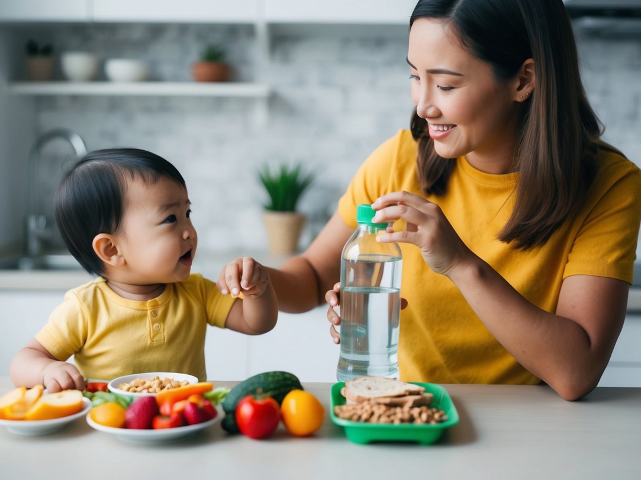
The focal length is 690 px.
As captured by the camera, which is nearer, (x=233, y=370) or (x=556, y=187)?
(x=556, y=187)

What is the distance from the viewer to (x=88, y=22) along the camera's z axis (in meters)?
2.52

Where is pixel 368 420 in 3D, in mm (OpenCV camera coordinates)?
(63, 238, 908)

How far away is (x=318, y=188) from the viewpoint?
2866 mm

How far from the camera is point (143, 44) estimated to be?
280 cm

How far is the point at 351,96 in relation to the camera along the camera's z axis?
2821 mm

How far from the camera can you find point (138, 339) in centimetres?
122

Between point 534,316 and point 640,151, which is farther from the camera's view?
point 640,151

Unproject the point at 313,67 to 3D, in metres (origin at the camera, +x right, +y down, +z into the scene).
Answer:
(-0.03, -0.70, 2.80)

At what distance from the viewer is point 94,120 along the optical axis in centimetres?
285

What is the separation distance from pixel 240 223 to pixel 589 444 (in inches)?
83.1

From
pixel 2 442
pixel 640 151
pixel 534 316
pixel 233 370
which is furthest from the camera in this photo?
pixel 640 151

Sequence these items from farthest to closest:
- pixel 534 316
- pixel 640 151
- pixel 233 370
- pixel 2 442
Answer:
pixel 640 151
pixel 233 370
pixel 534 316
pixel 2 442

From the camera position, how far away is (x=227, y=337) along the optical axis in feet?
7.58

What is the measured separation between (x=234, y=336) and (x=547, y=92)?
141 centimetres

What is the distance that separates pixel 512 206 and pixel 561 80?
0.86 ft

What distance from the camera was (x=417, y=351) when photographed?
1.46 meters

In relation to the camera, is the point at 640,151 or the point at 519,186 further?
the point at 640,151

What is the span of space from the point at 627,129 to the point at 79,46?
88.1 inches

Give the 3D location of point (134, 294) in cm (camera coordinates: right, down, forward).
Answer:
(-34, 10, 126)

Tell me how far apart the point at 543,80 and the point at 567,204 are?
0.75ft

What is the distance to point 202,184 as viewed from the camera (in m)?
2.87

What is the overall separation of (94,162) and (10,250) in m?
1.74
